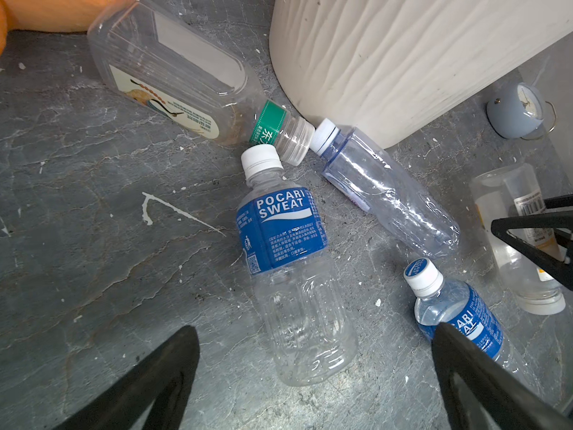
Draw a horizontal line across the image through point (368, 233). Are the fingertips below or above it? below
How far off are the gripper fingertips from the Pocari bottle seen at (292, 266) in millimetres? ~71 mm
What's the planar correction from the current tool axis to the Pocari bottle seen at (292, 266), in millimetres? 15 mm left, 21 mm down
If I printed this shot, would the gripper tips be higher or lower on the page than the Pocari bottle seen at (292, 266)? lower
